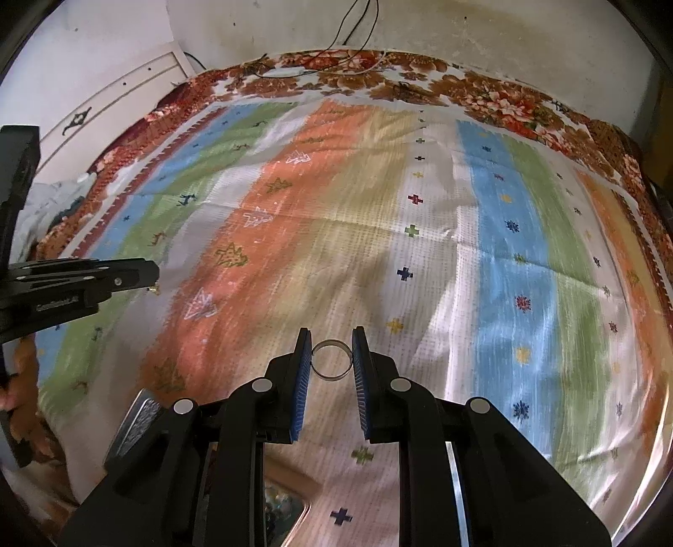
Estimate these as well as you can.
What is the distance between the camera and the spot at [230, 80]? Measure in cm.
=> 70.2
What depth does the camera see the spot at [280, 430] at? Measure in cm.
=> 6.5
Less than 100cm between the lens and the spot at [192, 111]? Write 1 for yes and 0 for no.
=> 1
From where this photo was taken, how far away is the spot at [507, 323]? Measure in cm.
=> 21.8
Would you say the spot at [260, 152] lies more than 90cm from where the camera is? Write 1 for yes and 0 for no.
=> 0
